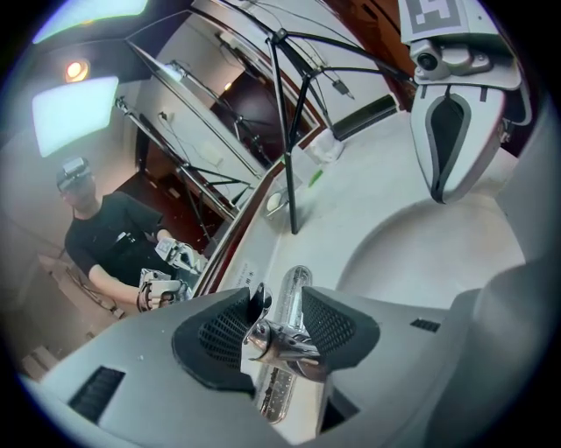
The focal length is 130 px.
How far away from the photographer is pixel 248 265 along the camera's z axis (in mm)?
273

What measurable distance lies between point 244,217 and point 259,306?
9.33 inches

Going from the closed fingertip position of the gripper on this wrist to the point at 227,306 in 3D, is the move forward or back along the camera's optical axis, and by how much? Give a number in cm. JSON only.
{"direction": "back", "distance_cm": 3.4}

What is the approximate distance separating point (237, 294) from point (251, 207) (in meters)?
0.264

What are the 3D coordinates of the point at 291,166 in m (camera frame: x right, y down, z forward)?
(0.028, -0.122, 0.277)

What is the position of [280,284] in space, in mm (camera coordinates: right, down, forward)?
(5, 130, 256)

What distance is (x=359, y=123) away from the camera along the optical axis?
1.542 feet

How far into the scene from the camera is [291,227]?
0.337 metres

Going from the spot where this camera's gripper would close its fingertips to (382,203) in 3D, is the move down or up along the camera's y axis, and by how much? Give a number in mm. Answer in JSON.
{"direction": "up", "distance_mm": 90}

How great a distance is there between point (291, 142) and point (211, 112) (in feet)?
2.248

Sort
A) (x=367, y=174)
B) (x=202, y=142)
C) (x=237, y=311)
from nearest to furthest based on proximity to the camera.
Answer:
(x=237, y=311), (x=367, y=174), (x=202, y=142)

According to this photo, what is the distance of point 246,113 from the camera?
58.6 centimetres

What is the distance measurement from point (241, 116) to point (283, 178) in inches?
18.27

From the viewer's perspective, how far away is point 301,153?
0.452 m

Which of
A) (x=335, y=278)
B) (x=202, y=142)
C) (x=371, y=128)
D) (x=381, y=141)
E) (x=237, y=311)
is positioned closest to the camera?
(x=237, y=311)

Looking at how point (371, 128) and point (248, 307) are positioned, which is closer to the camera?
point (248, 307)

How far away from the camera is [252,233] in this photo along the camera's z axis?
1.018 ft

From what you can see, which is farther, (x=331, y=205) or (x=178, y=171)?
(x=178, y=171)

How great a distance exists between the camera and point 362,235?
0.209 meters

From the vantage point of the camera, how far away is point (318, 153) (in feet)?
1.626

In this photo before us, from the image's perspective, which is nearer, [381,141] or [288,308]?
[288,308]

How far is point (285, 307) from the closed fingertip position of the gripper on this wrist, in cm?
14.1

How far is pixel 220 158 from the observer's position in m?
0.751

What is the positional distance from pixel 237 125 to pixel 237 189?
0.386 metres

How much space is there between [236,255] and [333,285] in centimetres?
18.8

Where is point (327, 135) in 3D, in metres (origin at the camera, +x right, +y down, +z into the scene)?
(0.204, -0.366, 0.478)

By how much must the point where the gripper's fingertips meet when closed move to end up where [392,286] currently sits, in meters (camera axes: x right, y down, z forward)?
(0.141, 0.031, 0.021)
